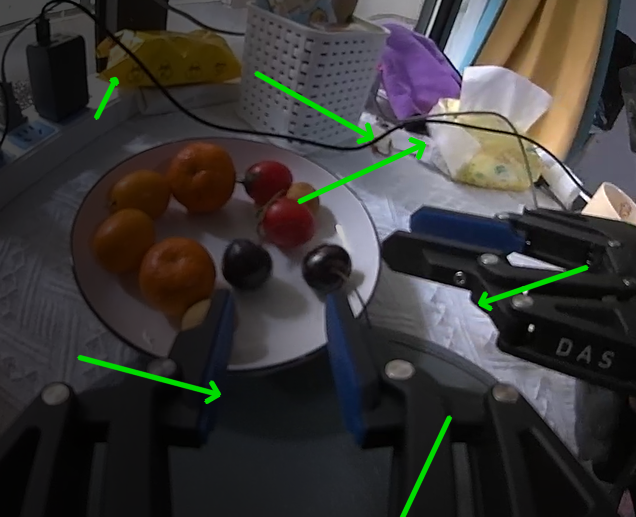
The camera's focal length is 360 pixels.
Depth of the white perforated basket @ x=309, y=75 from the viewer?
roughly 24.1 centimetres

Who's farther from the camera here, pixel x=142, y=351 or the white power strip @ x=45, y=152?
the white power strip @ x=45, y=152

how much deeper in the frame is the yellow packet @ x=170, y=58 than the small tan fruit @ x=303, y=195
roughly 4.0 centimetres

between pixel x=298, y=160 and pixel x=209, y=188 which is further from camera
pixel x=298, y=160

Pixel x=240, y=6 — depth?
roughly 162.6 centimetres

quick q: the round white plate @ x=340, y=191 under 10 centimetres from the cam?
no

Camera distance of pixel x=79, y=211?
roughly 16.6 centimetres

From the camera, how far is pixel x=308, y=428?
roughly 16.1 centimetres

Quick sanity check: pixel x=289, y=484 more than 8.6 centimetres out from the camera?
yes

